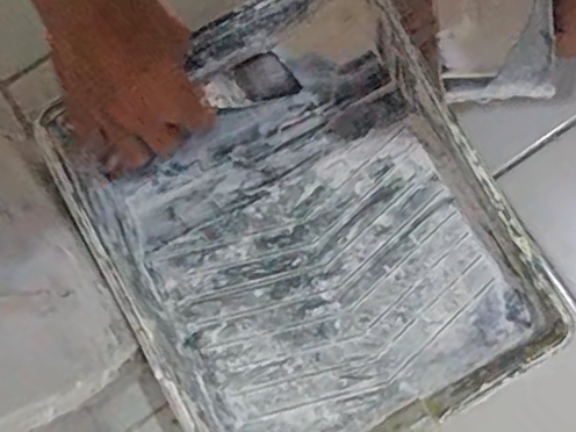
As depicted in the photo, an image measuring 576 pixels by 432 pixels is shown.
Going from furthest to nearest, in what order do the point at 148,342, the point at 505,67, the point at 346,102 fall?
the point at 346,102 → the point at 148,342 → the point at 505,67

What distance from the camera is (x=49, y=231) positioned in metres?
0.460

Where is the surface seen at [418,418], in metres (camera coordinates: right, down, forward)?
(0.095, 0.146, 0.468)

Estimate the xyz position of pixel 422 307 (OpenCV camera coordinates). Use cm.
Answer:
(10.3, 7.0, 49.5)

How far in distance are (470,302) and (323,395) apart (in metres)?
0.132

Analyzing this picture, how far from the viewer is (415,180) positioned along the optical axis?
51.0 cm

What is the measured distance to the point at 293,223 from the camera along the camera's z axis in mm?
521

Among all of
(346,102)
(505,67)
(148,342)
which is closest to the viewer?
(505,67)

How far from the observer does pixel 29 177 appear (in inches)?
18.88

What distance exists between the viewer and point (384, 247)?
506mm

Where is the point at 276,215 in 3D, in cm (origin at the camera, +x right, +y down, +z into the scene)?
(-0.8, -0.1, 52.5)

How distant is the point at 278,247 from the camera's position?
52.0 centimetres

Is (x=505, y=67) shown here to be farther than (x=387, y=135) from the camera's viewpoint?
No

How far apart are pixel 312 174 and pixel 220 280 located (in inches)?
4.34

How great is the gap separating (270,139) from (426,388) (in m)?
0.237

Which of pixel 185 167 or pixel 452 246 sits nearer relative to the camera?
pixel 452 246

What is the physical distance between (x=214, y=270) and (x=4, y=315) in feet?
0.622

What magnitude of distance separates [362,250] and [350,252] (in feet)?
0.033

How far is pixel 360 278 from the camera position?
50.6 cm

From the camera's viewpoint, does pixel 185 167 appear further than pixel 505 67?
Yes

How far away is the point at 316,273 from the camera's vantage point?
0.512 metres

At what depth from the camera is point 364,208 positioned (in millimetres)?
514

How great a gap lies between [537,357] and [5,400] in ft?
1.103
